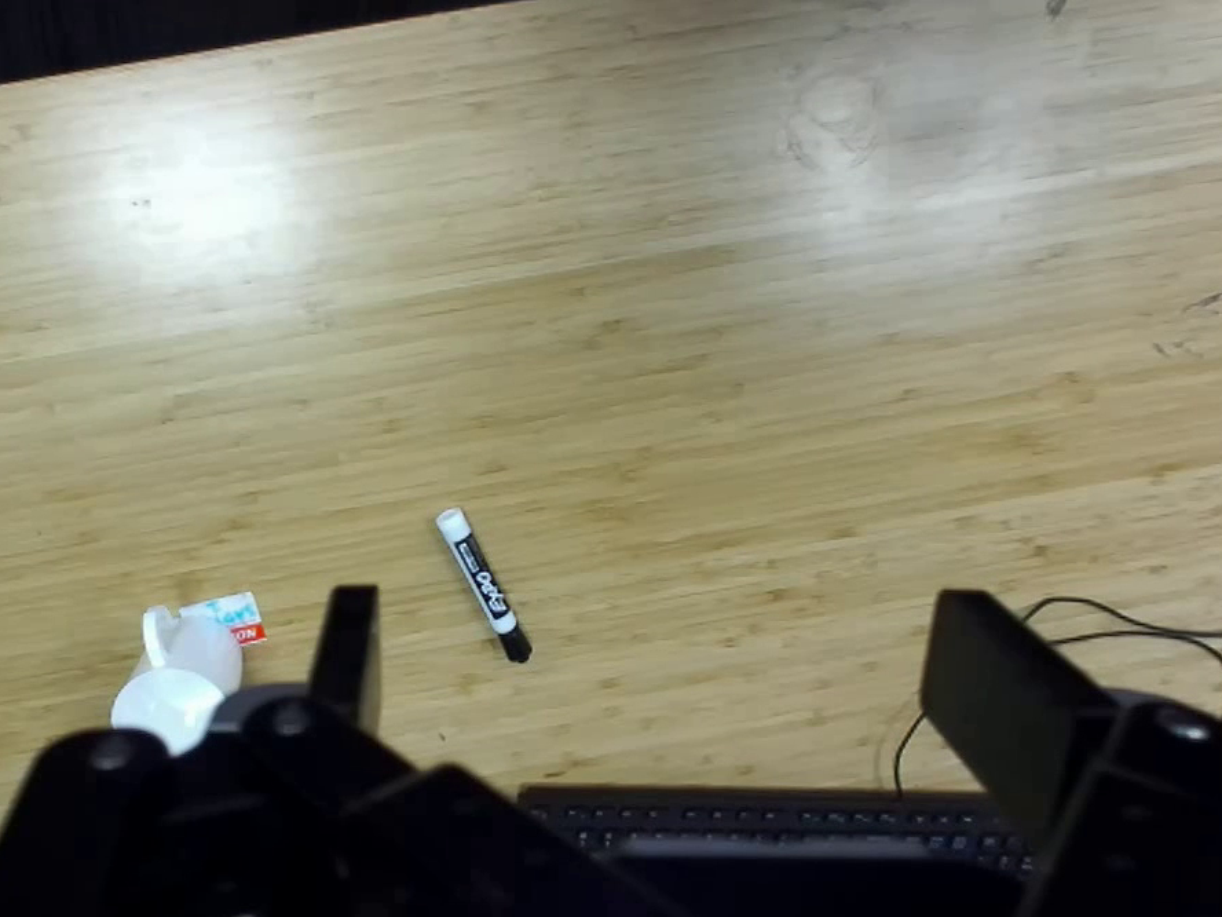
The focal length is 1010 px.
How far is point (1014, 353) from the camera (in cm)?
66.1
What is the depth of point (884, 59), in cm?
59.5
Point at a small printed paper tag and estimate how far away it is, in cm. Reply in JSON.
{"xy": [234, 610], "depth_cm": 68.2}
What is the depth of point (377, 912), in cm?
9.7
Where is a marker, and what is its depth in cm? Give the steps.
Position in the image: (454, 528)
Opposite edges: (445, 511), (523, 661)
Size in pixels = √((523 - 445)² + (661 - 511)²) = 169 px
Physical size ≈ 11.8 cm
Depth = focal length × physical size / size in pixels = 1010 × 11.8 / 169 = 70.5 cm
